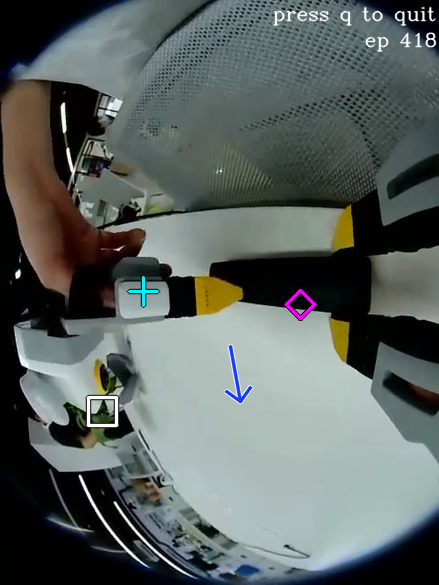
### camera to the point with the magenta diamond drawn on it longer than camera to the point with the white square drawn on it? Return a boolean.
false

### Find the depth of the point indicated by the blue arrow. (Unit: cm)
18.8 cm

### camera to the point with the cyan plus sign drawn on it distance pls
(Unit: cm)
9.5 cm

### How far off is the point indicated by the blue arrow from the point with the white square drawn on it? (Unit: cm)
54.6 cm

